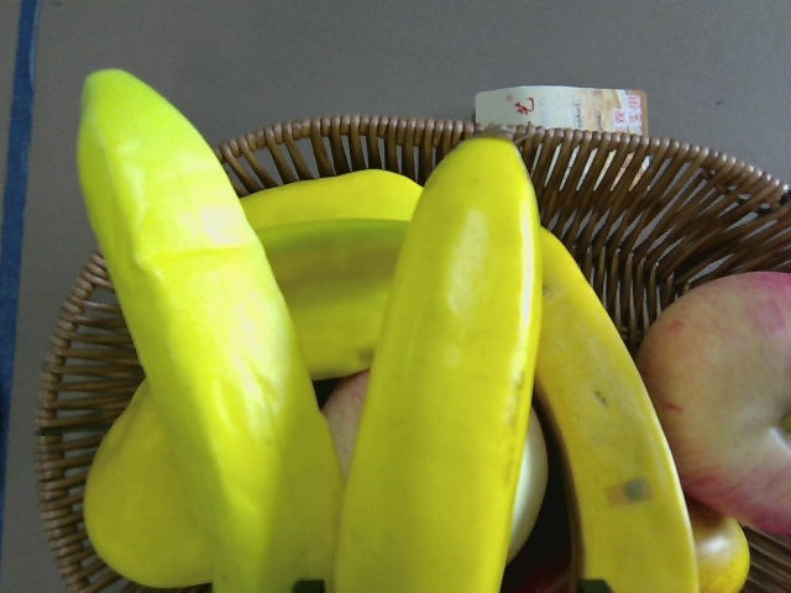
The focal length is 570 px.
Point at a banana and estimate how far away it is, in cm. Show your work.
Position in the image: (633, 534)
Edge pixels: (552, 427), (650, 404)
Size in the image = √((650 - 552)² + (427 - 404)²) = 101 px
True size ≈ 2.8 cm
Depth = focal length × true size / size in the image = 570 × 2.8 / 101 = 15.8 cm
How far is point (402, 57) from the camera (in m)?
0.24
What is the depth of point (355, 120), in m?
0.19
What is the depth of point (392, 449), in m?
0.12
